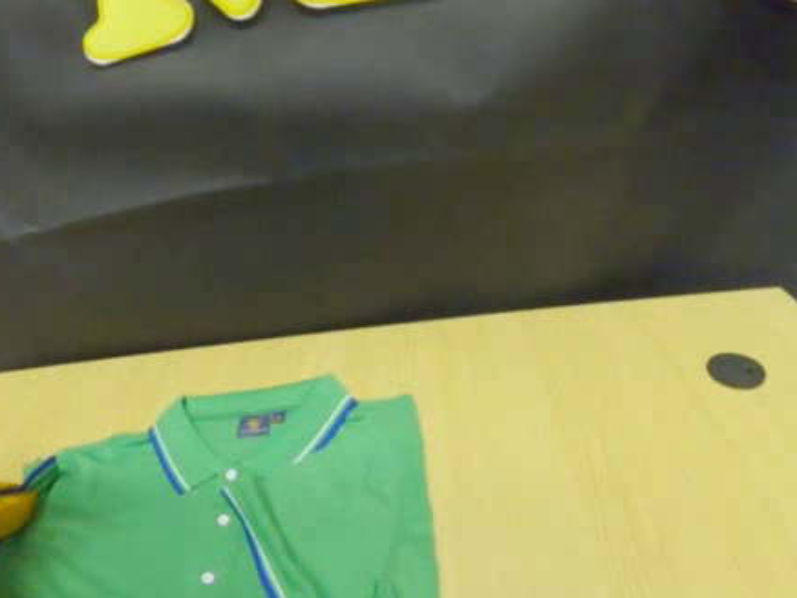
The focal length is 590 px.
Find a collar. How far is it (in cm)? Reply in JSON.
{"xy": [192, 459], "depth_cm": 45.7}
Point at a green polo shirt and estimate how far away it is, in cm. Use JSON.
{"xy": [242, 518], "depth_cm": 38.8}
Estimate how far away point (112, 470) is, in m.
0.456
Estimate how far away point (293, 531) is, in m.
0.378
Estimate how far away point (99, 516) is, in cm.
40.7
